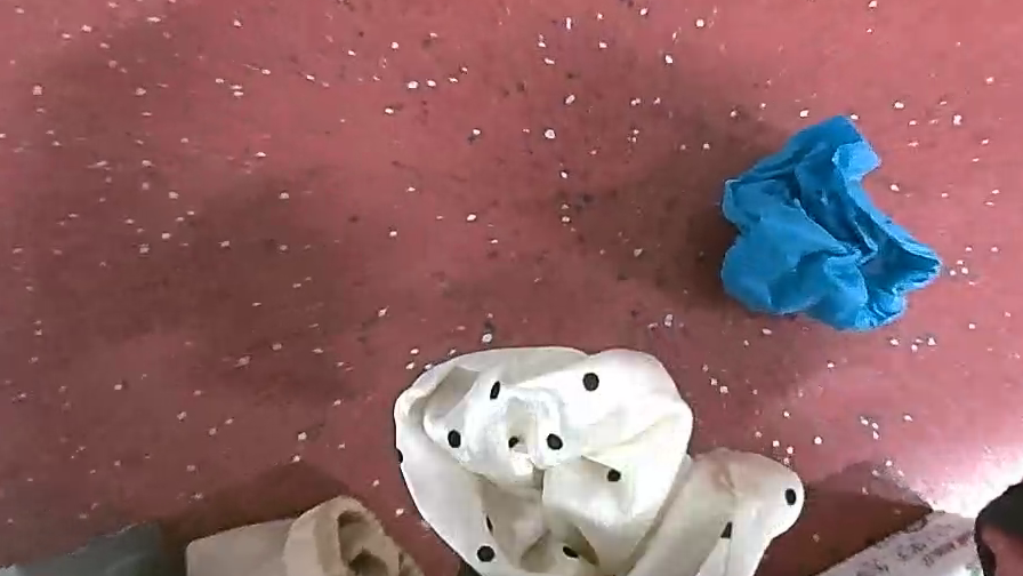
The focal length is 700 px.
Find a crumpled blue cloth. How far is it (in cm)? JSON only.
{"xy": [819, 226], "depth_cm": 22.5}
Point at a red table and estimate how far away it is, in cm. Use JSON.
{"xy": [391, 44], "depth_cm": 25.9}
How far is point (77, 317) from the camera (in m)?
0.238
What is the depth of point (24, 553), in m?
0.229
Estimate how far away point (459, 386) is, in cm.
9.9
